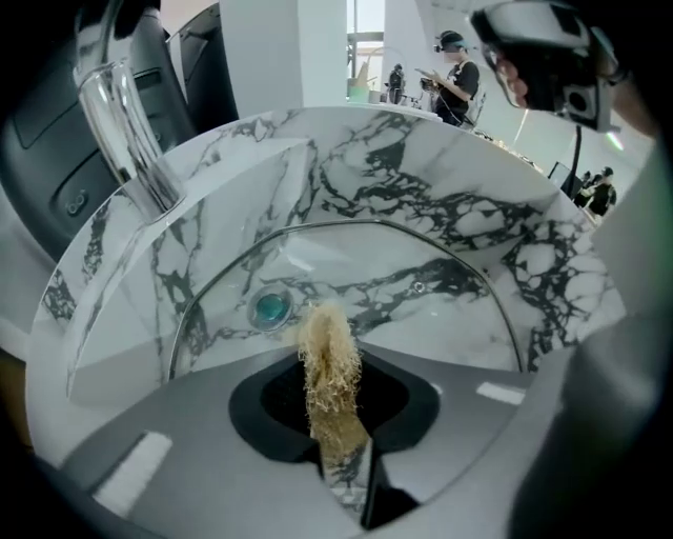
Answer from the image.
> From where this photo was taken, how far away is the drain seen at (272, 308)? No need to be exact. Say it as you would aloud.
Eighteen centimetres
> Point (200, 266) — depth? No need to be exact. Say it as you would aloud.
Twelve centimetres
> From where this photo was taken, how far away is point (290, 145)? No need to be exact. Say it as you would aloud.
Sixteen centimetres
